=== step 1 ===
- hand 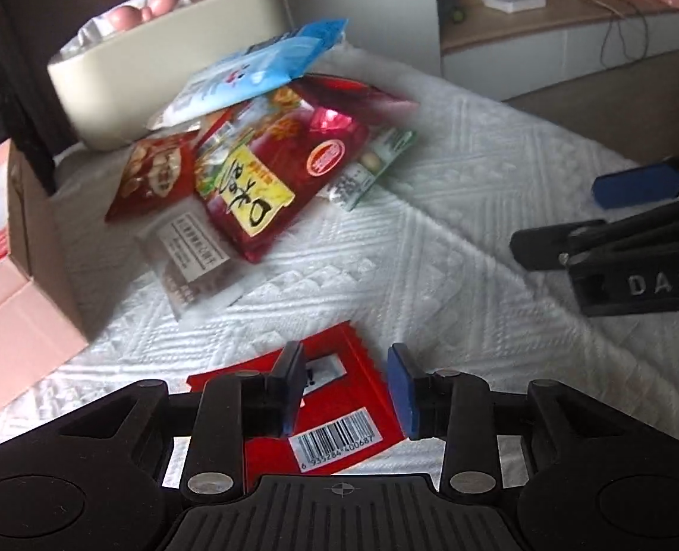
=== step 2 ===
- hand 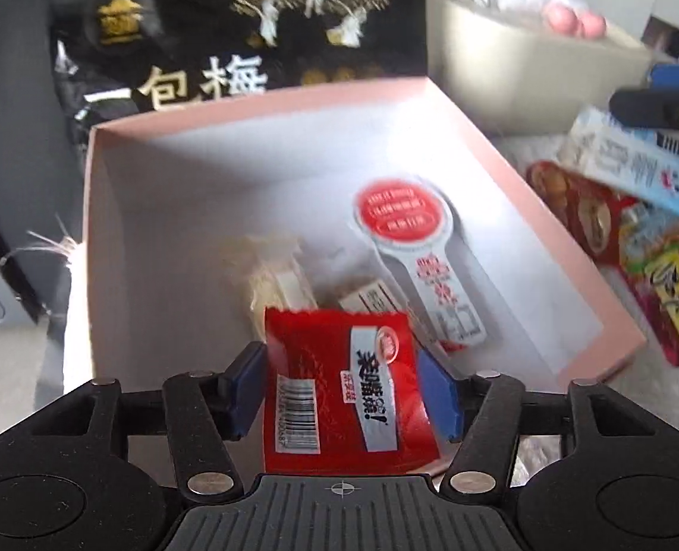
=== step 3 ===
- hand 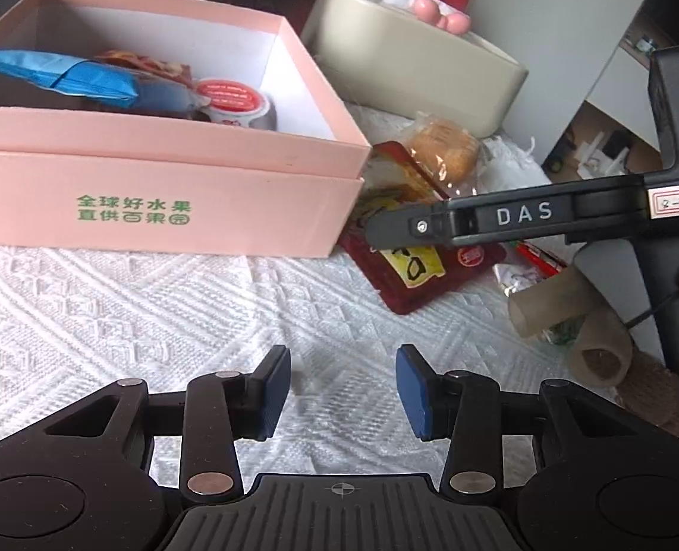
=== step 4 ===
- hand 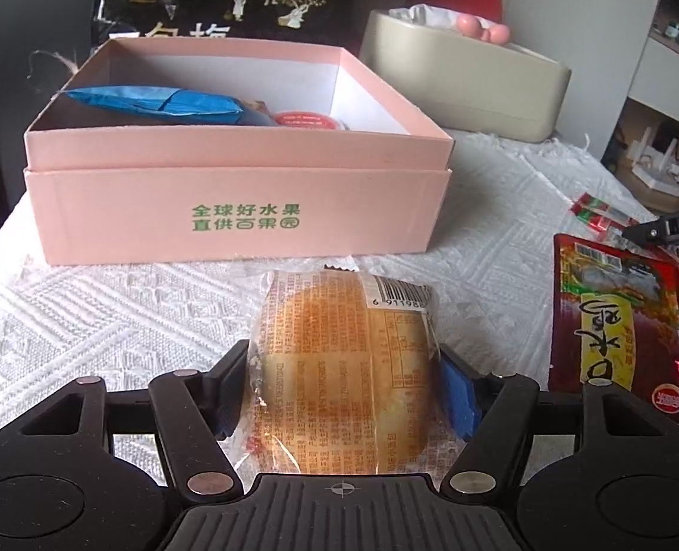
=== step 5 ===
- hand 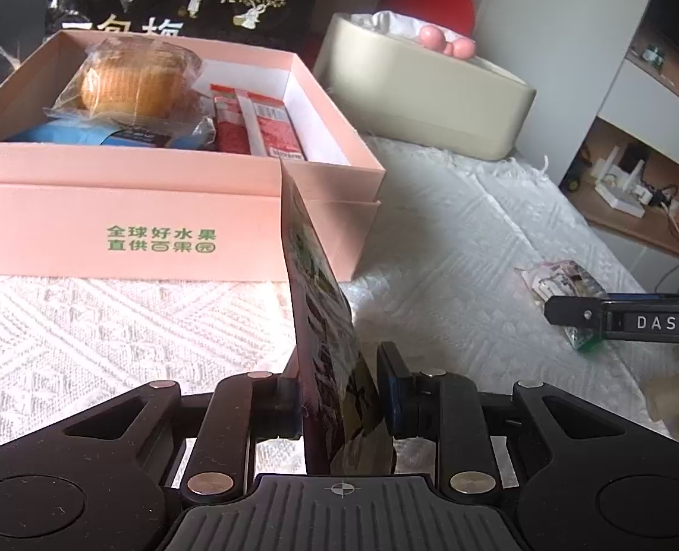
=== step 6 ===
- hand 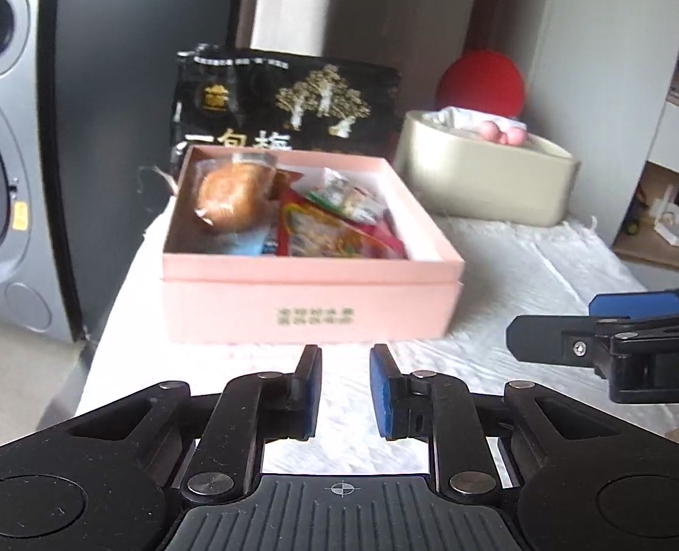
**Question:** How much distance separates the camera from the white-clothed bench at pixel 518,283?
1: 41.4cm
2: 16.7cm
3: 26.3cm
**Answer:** 1

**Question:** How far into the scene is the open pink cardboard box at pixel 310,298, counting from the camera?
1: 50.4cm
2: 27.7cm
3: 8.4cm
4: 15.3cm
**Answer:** 2

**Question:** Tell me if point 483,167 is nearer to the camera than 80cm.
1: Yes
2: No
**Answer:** 1

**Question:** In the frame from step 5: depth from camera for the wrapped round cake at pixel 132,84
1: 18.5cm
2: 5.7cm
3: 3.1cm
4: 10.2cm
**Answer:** 1

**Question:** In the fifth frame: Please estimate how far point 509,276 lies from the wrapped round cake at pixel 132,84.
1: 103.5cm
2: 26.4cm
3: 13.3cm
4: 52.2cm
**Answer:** 2

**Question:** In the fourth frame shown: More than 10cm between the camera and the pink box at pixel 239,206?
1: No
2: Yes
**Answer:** 2

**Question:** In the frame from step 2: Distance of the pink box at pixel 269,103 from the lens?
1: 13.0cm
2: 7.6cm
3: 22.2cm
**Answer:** 3

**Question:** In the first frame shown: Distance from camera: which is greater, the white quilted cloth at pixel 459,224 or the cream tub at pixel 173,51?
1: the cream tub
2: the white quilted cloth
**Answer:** 1

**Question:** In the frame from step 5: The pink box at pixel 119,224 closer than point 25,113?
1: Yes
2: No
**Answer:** 1

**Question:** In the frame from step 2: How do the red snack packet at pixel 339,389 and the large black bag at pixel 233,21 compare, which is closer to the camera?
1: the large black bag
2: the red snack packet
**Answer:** 2

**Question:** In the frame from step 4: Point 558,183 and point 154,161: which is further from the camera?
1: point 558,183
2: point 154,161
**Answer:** 1

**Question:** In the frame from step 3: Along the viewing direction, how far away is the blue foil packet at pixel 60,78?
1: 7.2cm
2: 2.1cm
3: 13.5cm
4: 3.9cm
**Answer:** 3

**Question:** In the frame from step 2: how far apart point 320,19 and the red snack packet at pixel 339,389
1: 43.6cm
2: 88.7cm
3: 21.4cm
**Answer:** 3

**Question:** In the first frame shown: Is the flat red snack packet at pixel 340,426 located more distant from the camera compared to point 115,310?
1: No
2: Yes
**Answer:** 1

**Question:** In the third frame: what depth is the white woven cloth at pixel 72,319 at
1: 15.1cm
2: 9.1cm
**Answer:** 1

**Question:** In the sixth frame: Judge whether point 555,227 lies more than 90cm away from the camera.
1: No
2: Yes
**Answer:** 1

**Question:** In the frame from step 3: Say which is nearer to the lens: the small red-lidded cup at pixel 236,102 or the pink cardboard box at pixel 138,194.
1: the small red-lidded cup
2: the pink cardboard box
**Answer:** 2

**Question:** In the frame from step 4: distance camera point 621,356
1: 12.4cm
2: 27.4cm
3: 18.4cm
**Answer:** 3

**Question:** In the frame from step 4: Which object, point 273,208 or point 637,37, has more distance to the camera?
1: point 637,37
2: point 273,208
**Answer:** 1

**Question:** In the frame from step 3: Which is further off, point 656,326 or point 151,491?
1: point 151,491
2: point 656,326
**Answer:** 2

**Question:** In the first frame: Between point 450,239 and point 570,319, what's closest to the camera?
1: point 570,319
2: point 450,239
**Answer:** 1

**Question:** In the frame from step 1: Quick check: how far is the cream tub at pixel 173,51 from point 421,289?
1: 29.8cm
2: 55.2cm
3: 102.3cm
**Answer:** 1

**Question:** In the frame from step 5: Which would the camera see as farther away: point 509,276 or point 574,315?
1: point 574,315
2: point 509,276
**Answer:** 2

